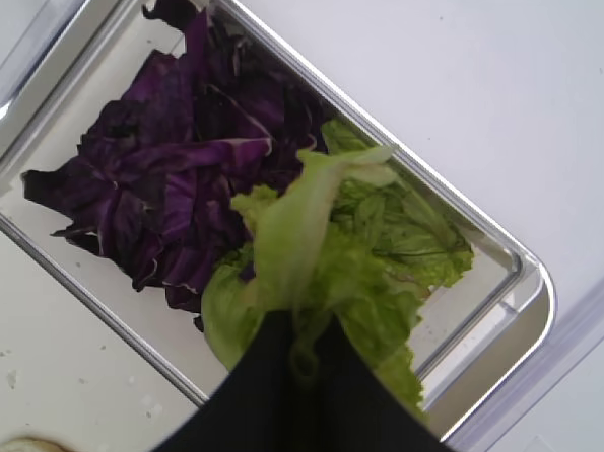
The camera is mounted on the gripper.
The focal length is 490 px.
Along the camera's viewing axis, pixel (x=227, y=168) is 0.227 m out.
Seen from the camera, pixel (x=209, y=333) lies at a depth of 0.236 m.
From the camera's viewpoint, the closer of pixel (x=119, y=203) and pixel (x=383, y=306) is pixel (x=383, y=306).
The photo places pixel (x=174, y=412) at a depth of 0.266 m.
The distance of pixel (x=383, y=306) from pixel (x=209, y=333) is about 0.135 m.
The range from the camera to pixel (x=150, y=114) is 0.224 m.
